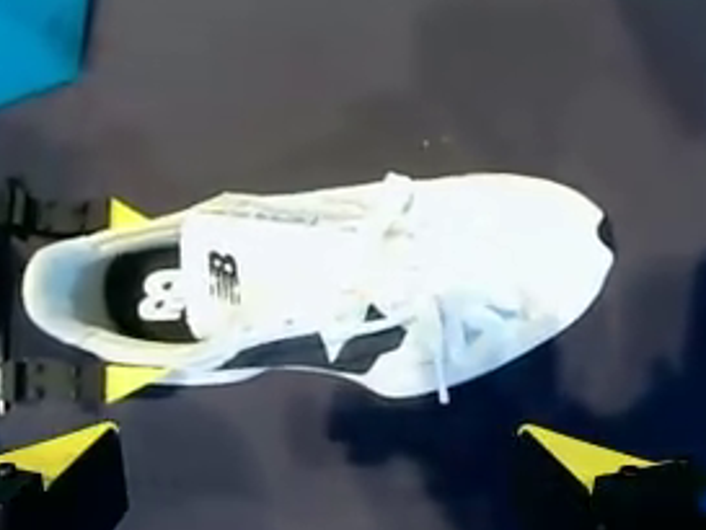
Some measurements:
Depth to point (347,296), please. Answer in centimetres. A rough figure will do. Approximately 23 cm.
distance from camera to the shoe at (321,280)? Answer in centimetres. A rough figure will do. Approximately 22 cm.
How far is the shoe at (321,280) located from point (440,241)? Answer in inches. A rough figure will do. Approximately 2 in.
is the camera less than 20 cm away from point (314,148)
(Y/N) N.
